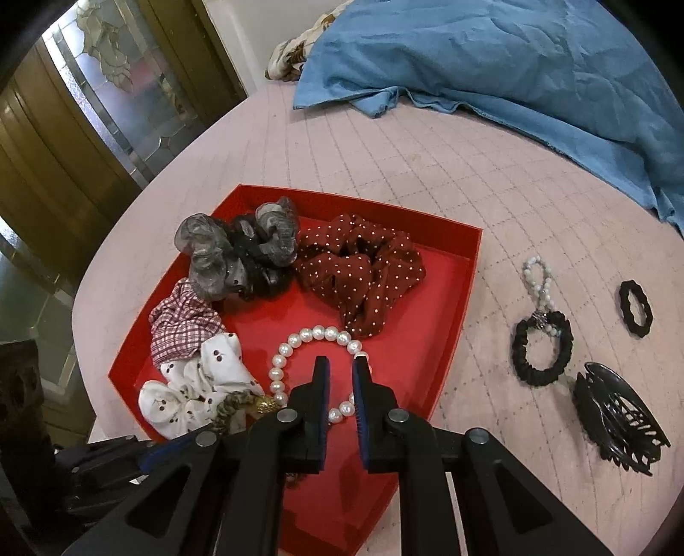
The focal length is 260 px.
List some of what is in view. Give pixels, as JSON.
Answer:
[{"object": "red tray", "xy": [464, 274]}, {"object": "pearl bracelet", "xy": [299, 342]}]

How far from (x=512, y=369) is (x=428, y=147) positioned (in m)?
0.265

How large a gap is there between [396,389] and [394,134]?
313mm

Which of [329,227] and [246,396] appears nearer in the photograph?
[246,396]

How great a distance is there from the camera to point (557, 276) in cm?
16.2

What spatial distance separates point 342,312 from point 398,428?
0.109 meters

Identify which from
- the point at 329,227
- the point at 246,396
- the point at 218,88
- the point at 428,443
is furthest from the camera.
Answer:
the point at 218,88

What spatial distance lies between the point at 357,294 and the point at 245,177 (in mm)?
261

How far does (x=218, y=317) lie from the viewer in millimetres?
182

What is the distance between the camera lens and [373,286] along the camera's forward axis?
161 millimetres

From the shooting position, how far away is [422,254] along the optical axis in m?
0.194

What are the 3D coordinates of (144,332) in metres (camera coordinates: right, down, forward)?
(-0.175, 0.034, 0.188)

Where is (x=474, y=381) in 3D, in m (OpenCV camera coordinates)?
(0.088, 0.056, 0.146)

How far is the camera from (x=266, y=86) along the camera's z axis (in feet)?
1.796

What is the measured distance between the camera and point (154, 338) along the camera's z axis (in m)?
0.155

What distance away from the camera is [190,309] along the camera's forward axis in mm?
170

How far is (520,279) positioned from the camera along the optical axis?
170 mm

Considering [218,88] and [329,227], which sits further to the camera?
[218,88]
